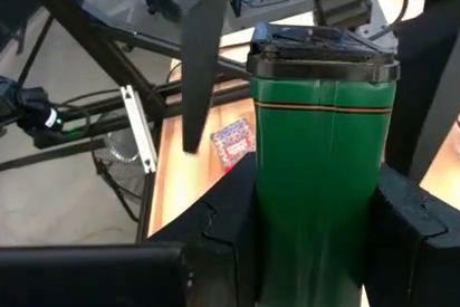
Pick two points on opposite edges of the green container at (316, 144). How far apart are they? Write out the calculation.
Real size: about 2.6 cm
Edge pixels: (257, 168), (380, 168)
Apparent size = 380 - 257 = 123 px
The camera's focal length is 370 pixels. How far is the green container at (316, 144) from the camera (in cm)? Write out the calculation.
Distance = focal length * real size / apparent size = 370 * 2.6 / 123 = 7.8 cm
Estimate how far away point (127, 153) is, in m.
1.29
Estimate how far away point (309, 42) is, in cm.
7.5
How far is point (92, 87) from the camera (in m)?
2.19
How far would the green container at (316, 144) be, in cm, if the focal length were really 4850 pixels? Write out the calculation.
Distance = focal length * real size / apparent size = 4850 * 2.6 / 123 = 102.5 cm
